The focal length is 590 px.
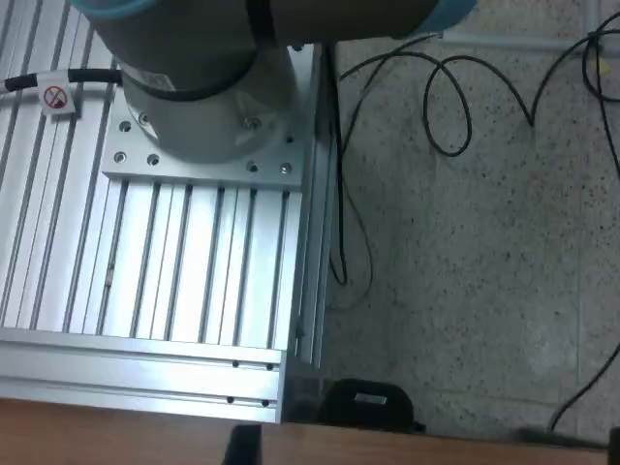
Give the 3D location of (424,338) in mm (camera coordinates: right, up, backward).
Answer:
(242, -218, -1240)

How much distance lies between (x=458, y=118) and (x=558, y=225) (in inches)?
12.61

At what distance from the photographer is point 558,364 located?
3.978 feet

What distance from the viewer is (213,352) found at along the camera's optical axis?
490 mm

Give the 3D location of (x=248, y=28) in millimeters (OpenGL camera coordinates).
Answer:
(-36, 123, -355)

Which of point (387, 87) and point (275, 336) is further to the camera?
point (387, 87)

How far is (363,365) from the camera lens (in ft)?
4.052

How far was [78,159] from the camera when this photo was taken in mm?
549

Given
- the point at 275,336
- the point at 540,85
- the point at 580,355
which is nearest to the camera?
the point at 275,336

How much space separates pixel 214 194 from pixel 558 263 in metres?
0.954

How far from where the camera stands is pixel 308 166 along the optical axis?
537 mm

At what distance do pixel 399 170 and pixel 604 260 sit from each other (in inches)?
18.34

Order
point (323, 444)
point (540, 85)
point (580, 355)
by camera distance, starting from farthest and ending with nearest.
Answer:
1. point (540, 85)
2. point (580, 355)
3. point (323, 444)

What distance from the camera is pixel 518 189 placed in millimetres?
1304

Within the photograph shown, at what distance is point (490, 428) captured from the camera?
3.907 ft

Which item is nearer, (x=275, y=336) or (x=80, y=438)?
(x=275, y=336)

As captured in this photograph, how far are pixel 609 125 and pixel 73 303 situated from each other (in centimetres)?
122.4

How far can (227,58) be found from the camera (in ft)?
1.314

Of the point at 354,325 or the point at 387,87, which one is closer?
the point at 354,325

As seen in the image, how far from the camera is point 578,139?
1.322 m

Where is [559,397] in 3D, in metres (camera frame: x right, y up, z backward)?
(0.501, -0.327, -1.198)

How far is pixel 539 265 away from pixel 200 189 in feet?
3.076

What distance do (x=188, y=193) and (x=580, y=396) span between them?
99.1 centimetres
